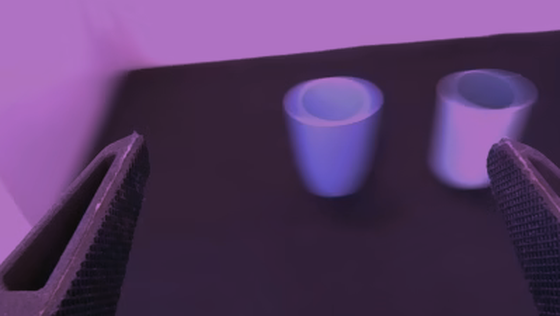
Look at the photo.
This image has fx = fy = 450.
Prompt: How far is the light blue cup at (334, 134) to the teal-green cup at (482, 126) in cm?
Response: About 12.9 cm.

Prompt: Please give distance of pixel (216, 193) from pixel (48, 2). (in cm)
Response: About 31.8 cm.

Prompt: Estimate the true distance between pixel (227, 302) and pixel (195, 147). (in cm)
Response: About 23.6 cm.

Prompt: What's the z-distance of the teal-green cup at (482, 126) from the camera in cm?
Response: About 39.9 cm.

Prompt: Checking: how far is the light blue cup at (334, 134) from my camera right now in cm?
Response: About 40.1 cm.

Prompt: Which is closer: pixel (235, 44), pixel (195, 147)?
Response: Pixel (195, 147).

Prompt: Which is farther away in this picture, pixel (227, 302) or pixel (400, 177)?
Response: Pixel (400, 177).

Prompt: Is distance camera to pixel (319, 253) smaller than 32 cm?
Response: Nope.

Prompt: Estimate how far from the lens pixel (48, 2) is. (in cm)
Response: About 55.4 cm.

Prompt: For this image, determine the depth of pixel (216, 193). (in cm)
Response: About 49.7 cm.

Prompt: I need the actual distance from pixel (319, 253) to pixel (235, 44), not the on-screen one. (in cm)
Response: About 41.7 cm.

